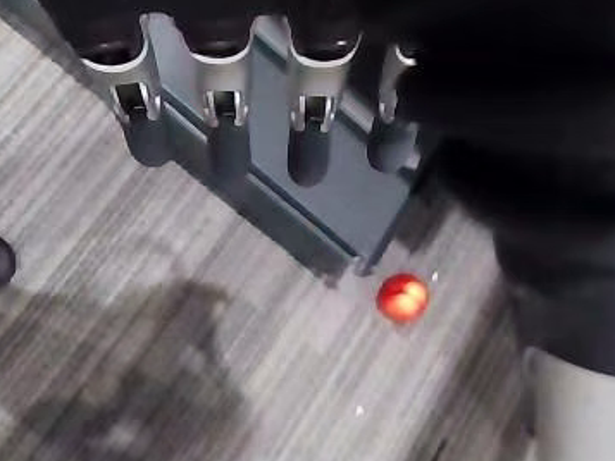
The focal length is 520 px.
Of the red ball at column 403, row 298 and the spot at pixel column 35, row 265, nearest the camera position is the spot at pixel column 35, row 265.
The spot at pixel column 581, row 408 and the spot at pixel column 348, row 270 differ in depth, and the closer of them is the spot at pixel column 581, row 408.
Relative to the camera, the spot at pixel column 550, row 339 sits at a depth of 83 millimetres.
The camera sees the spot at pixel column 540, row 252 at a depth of 73 millimetres.
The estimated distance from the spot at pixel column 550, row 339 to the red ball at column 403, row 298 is 568 millimetres.
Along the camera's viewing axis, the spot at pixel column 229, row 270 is 616 millimetres out.
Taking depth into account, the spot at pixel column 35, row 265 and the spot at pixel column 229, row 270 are 209 millimetres apart.
